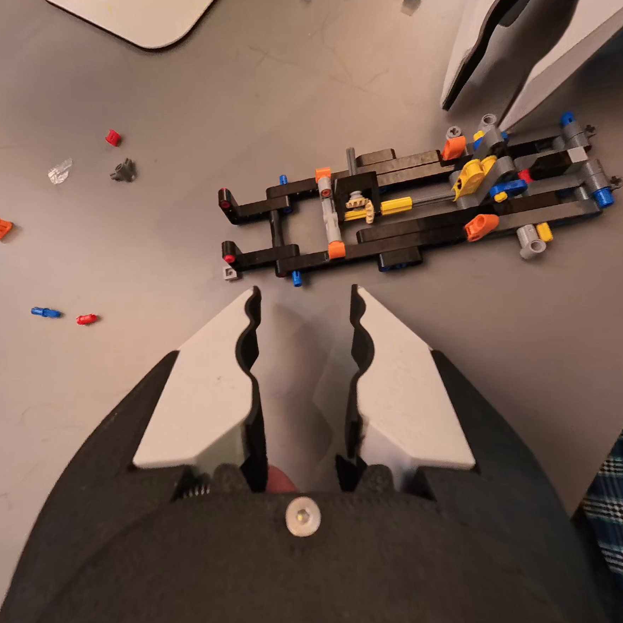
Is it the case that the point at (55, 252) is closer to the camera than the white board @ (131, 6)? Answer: yes
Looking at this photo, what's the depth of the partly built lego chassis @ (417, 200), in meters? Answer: about 0.159 m
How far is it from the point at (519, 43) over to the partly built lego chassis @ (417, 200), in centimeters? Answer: about 12.7 cm
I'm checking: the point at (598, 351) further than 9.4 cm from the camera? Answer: yes
